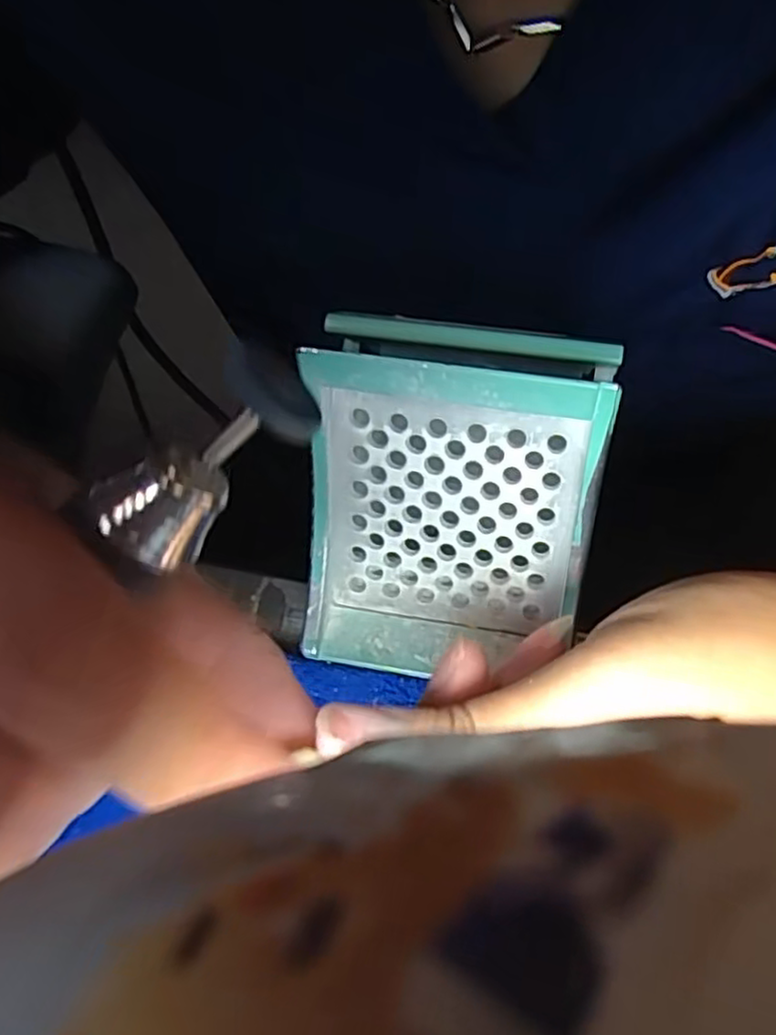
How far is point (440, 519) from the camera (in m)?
0.172
